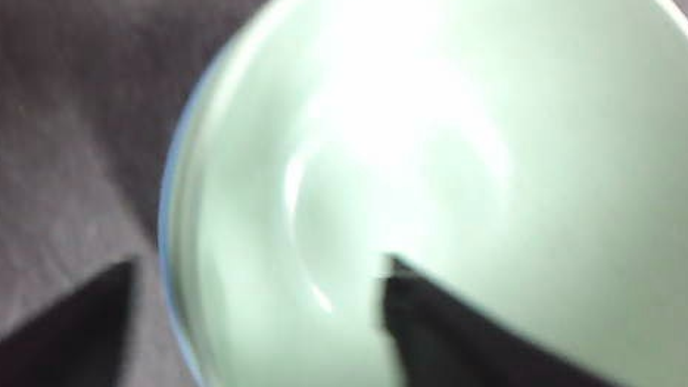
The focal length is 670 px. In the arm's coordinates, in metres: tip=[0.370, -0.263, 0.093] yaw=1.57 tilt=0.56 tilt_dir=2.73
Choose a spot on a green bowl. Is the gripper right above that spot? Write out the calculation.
Green bowl: pixel (473, 97)
Where the gripper would land: (220, 269)
Offset right in the image ≈ 0.088 m
Offset up in the image ≈ 0.054 m
Image right, in the arm's axes = (cos(yaw), sin(yaw)) = (cos(1.57), sin(1.57)) = (0.001, 1.000)
Image up, in the arm's axes = (-sin(yaw), cos(yaw)) = (-1.000, 0.001)
Move = offset right × image right + offset up × image up = 0.088 × (0.001, 1.000) + 0.054 × (-1.000, 0.001) = (-0.054, 0.088) m
Goal = tip + move = (0.370, -0.263) + (-0.054, 0.088) = (0.316, -0.175) m
Distance to move = √((-0.054)² + 0.088²) = 0.103 m
Lined up (within 0.02 m)? 0.103 ≥ 0.02, so no
